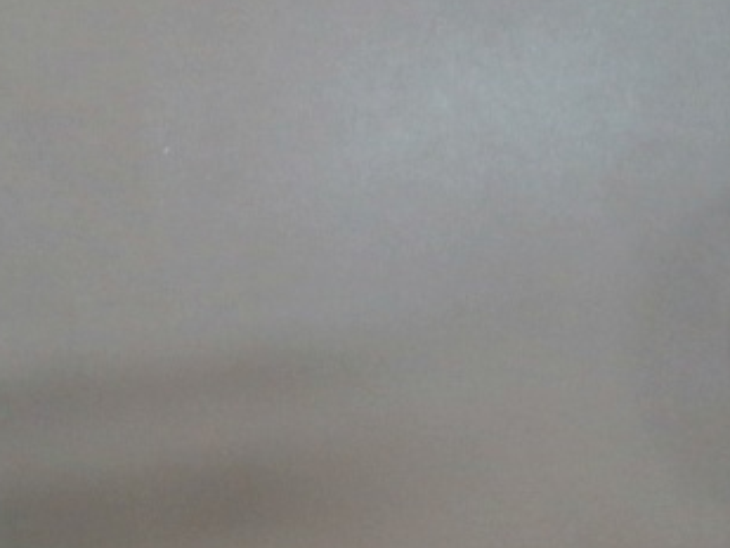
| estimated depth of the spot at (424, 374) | 63.4 cm |
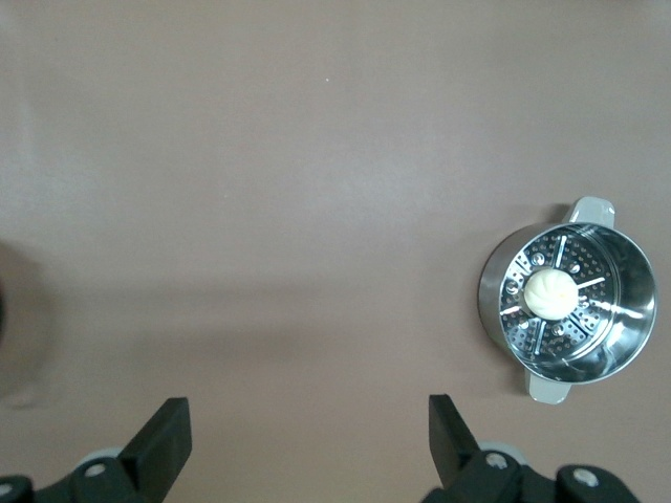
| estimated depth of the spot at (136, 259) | 63.3 cm |
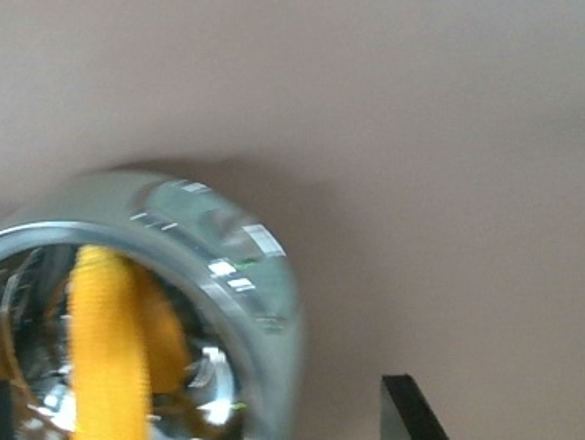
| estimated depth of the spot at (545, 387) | 49.2 cm |
